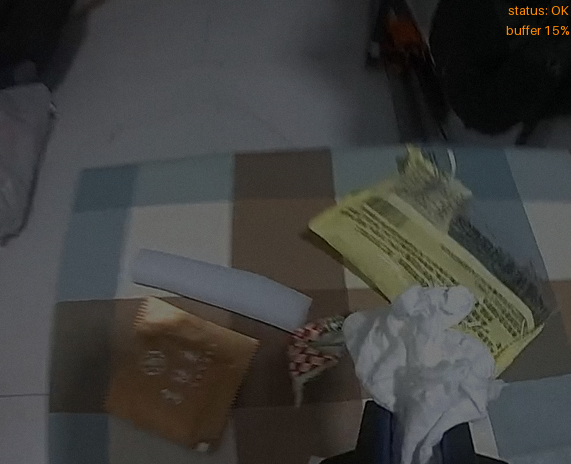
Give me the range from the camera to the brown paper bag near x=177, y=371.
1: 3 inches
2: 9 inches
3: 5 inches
2
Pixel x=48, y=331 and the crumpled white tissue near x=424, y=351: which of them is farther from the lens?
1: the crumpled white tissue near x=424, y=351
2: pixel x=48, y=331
2
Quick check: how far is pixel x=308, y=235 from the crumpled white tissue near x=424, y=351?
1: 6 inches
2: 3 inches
1
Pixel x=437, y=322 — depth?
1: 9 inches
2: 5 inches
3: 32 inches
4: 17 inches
2
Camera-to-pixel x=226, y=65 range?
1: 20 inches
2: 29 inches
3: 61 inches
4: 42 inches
4
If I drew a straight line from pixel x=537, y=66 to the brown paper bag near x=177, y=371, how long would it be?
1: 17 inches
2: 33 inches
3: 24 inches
1
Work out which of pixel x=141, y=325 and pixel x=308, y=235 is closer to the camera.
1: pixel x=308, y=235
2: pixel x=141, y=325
2
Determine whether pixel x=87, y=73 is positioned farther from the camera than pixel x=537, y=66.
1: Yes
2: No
1
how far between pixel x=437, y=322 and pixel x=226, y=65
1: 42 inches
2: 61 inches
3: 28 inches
1
